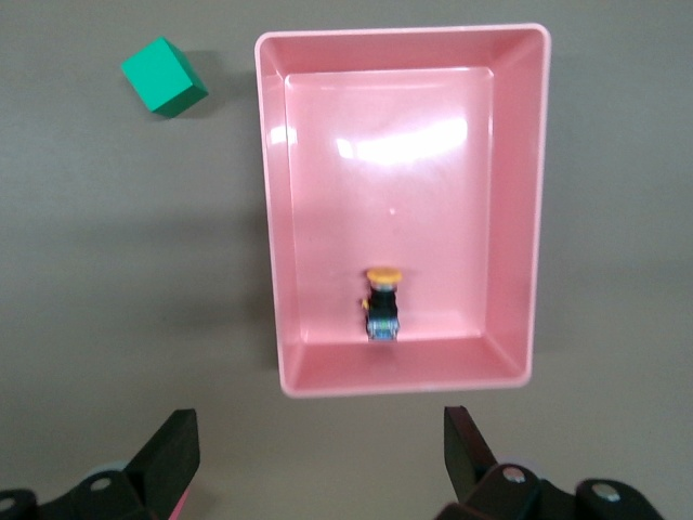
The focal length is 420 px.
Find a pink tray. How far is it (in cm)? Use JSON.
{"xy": [403, 134], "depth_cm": 44.4}
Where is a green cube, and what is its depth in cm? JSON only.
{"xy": [159, 73], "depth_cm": 38.3}
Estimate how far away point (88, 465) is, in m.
0.523
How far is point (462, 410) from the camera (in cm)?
14.0
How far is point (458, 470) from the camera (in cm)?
12.9
